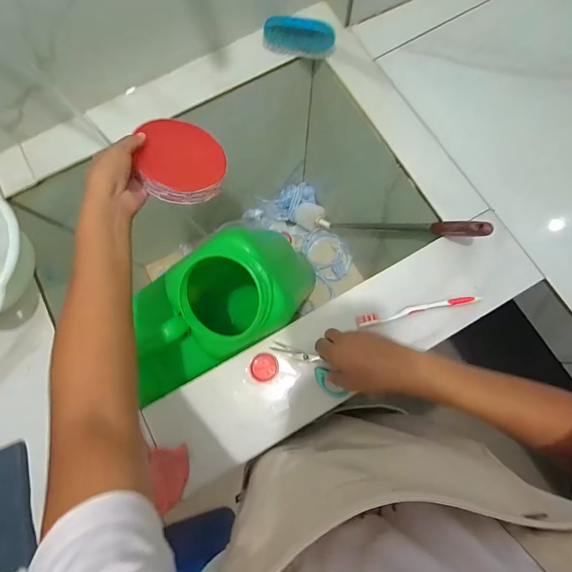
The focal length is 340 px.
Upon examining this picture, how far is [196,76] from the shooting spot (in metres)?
0.596

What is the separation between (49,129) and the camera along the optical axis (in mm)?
577

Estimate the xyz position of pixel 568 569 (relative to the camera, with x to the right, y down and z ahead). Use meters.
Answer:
(0.149, 0.150, 0.179)

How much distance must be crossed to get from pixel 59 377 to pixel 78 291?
0.257 ft

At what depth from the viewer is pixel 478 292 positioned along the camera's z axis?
19.46 inches

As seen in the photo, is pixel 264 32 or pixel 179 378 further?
pixel 264 32

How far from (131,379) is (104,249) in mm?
130

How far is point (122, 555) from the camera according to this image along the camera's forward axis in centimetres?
19.4

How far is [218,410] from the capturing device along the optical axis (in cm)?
46.6

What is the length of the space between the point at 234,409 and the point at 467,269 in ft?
1.301

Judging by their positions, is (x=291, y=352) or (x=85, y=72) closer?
(x=291, y=352)

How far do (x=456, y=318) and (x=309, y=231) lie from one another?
53.6 centimetres

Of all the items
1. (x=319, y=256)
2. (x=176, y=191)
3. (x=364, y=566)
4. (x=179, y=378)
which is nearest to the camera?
(x=364, y=566)

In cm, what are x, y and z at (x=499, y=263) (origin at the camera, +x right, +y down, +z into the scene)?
(31.8, -3.3, 50.5)

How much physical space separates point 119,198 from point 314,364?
1.054ft

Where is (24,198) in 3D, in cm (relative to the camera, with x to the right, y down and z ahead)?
(-43.6, -14.6, 56.5)

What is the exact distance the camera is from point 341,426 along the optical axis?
17.72 inches

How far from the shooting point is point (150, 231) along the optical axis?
107.9cm

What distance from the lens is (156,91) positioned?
60.5 centimetres

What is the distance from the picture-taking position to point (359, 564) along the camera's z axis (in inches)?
7.94

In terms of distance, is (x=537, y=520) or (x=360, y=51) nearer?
(x=537, y=520)

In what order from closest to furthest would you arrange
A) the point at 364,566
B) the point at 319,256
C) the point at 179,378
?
the point at 364,566 < the point at 179,378 < the point at 319,256

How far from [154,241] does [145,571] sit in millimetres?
1013
